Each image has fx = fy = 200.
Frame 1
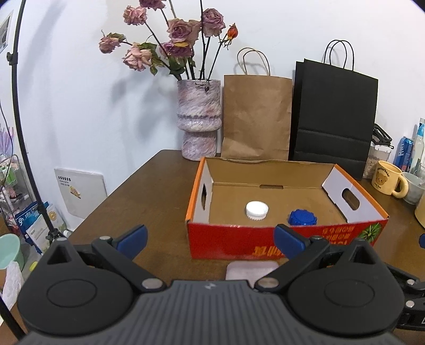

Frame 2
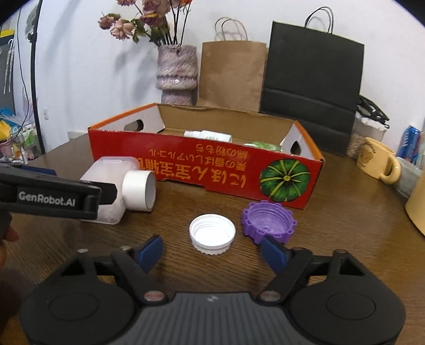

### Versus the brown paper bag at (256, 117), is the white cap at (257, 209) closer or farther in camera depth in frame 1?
Closer.

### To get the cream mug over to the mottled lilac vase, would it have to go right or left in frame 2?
Left.

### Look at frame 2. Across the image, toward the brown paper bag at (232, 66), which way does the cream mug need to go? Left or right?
Left.

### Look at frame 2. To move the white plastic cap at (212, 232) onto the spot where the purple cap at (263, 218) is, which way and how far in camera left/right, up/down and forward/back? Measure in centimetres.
5.0 cm to the right, 0.9 cm up, 2.3 cm forward.

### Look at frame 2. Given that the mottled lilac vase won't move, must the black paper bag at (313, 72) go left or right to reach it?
Left.

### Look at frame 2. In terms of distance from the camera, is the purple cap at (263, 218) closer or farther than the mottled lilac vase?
Closer.

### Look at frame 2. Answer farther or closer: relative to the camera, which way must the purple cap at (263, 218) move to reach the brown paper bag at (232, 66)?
Farther.

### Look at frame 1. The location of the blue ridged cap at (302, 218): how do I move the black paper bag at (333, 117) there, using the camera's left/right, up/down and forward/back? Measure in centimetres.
18.0 cm to the left, 24.3 cm down, 13.7 cm back.

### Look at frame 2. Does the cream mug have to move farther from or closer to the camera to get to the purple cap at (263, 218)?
Closer.

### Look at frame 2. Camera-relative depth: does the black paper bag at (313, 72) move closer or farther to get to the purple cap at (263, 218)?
Closer.

